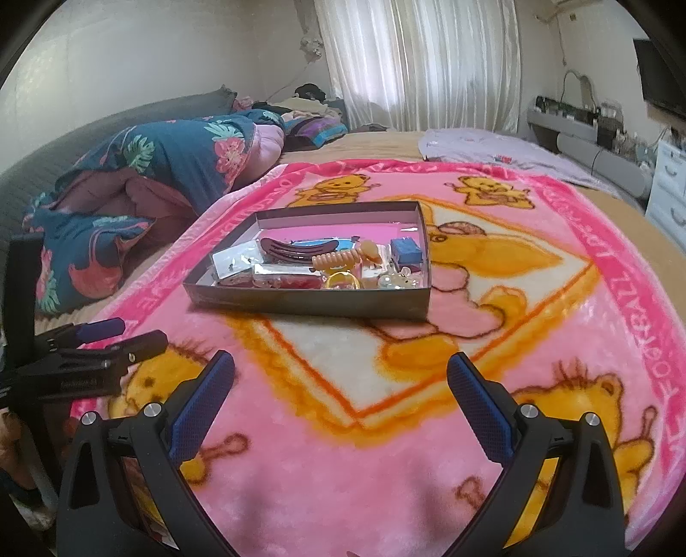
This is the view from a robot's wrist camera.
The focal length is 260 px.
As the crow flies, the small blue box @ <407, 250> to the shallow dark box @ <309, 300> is 13.0 centimetres.
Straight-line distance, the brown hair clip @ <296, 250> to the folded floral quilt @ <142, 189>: 53.1 centimetres.
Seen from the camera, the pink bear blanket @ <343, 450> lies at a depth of 15.4 centimetres.
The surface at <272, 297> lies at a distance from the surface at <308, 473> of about 17.7 centimetres.
